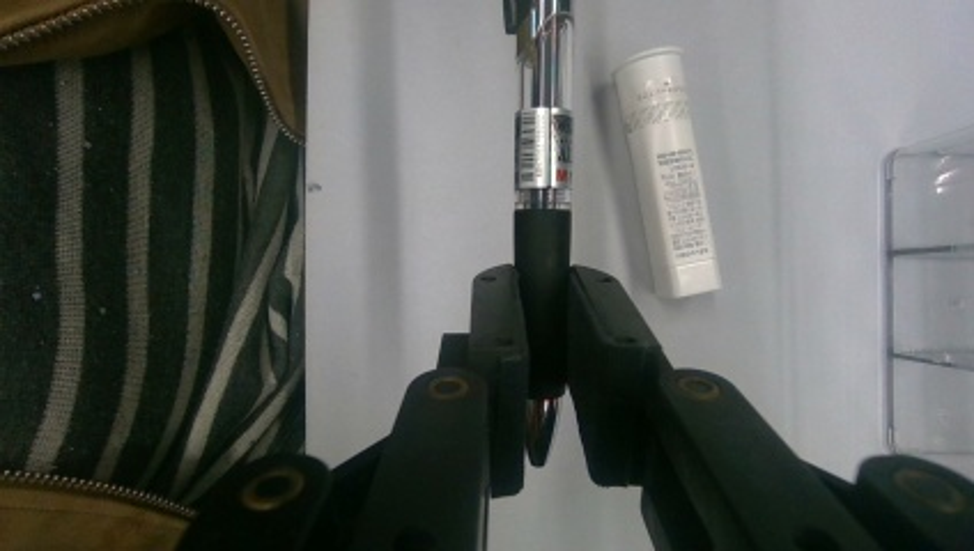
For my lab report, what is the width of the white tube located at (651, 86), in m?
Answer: 0.022 meters.
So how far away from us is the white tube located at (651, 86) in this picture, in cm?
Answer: 17.5 centimeters.
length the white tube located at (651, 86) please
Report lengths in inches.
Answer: 3.4 inches.
